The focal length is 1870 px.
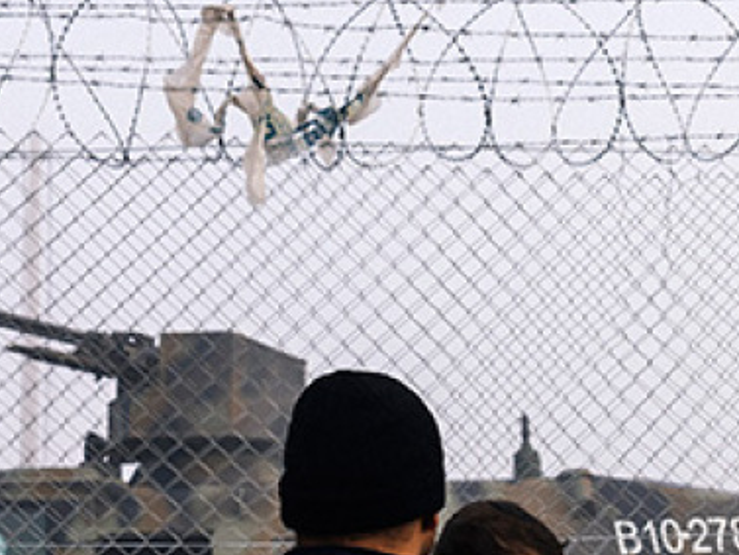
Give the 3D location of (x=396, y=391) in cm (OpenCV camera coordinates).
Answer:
(3, 13, 221)

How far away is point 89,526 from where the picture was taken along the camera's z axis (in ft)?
24.6

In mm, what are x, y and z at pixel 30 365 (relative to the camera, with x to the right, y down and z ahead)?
(-1079, 286, 6109)

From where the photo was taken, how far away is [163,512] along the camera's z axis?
7511 millimetres

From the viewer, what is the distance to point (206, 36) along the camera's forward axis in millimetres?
4556

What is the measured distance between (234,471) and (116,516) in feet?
1.74

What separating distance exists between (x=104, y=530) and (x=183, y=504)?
0.33 m

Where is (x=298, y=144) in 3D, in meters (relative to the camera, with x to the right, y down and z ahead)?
(-0.17, -0.32, 4.58)

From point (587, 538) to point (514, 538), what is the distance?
3904 millimetres

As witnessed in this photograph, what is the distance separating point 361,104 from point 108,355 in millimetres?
2322

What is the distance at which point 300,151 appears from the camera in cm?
459

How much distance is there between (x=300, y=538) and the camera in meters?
2.25

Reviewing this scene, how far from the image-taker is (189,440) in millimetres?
7433

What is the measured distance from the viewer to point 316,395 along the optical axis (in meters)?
2.20

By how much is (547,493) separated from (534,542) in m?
4.26

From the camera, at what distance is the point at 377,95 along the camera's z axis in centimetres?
460

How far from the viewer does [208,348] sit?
7163mm
